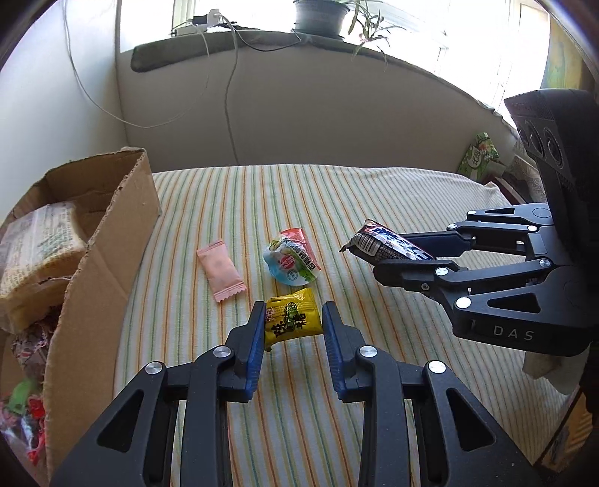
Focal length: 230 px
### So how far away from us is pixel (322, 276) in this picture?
0.164 metres

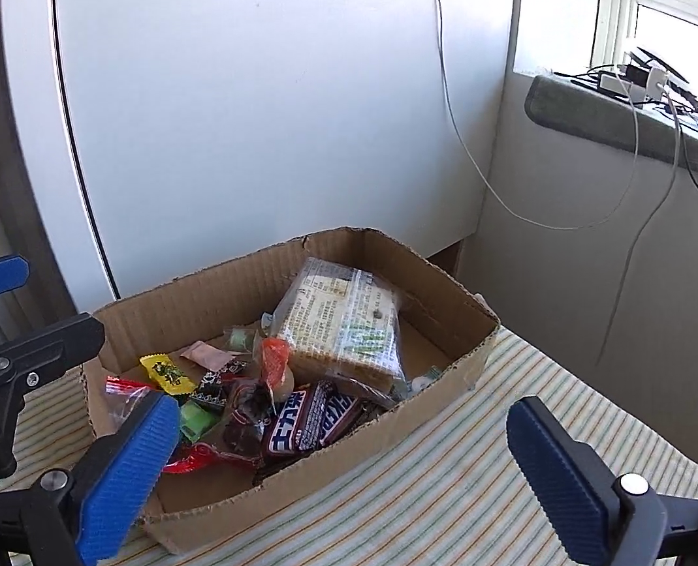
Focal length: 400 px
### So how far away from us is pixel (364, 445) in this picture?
0.213 metres

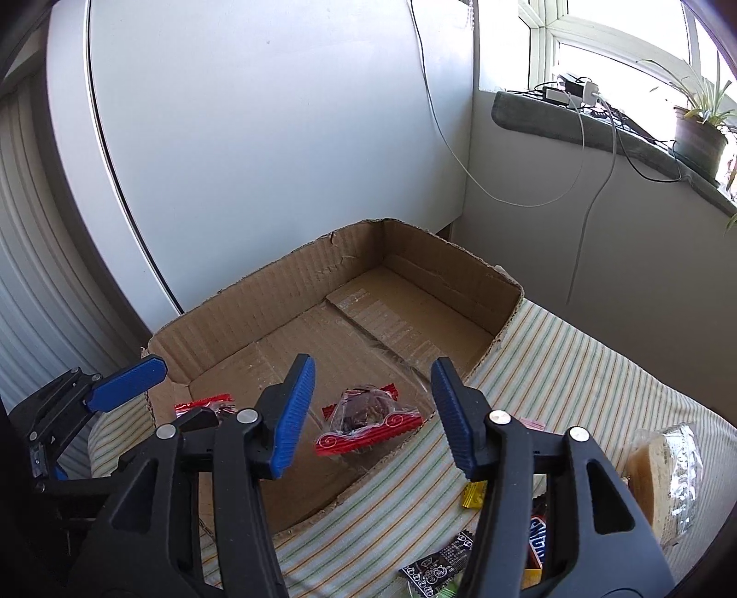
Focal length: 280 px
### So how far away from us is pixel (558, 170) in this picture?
0.423 metres

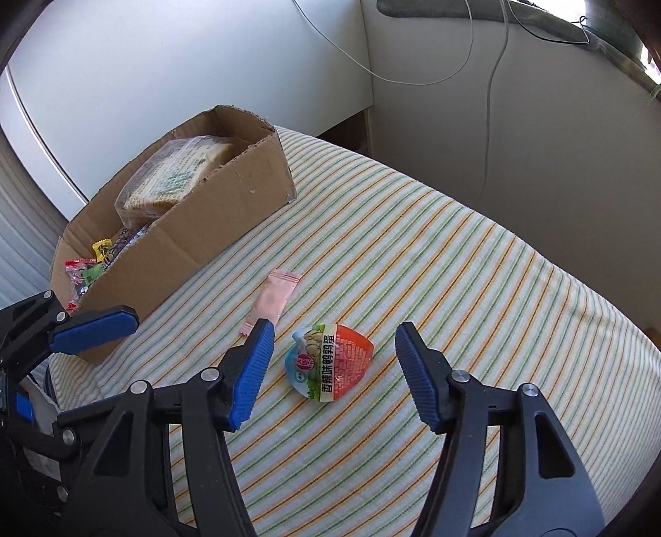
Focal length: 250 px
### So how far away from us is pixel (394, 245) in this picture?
0.162 metres

